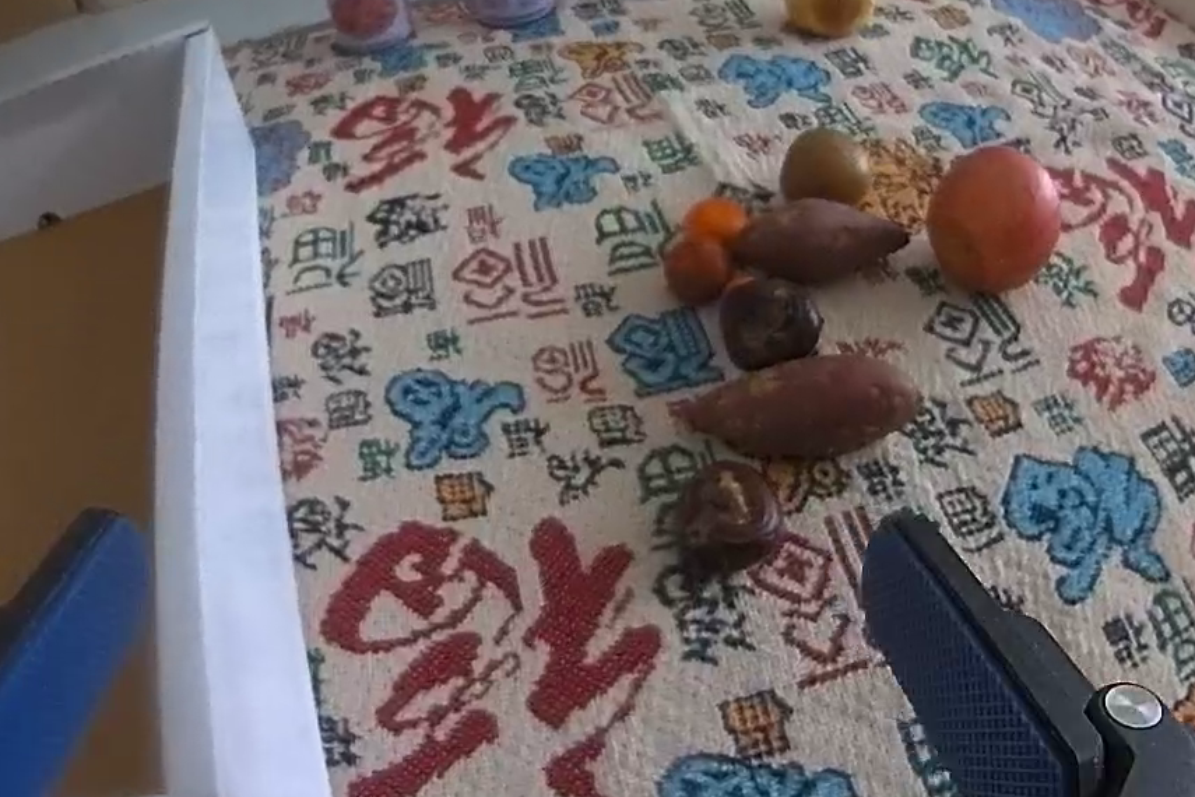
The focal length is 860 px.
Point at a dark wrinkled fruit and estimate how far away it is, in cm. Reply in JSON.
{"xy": [772, 322], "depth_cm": 34.1}
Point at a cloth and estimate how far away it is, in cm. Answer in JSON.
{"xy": [624, 789], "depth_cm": 24.3}
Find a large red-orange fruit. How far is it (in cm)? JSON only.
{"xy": [997, 214], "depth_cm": 33.9}
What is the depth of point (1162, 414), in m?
0.300
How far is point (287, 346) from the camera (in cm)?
42.9
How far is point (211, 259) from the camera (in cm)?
35.1
